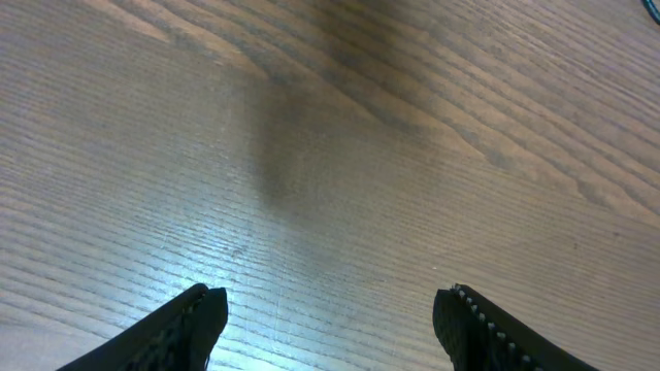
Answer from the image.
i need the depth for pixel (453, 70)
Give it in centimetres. Somewhere near 23cm.
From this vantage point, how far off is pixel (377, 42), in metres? The camera is 0.22m from pixel (377, 42).
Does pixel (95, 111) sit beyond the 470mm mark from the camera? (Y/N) N
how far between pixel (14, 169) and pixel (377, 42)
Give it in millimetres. Looks like 227mm.
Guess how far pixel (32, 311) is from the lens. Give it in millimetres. Its depth is about 189mm.
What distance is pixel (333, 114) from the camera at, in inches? About 9in from the camera.
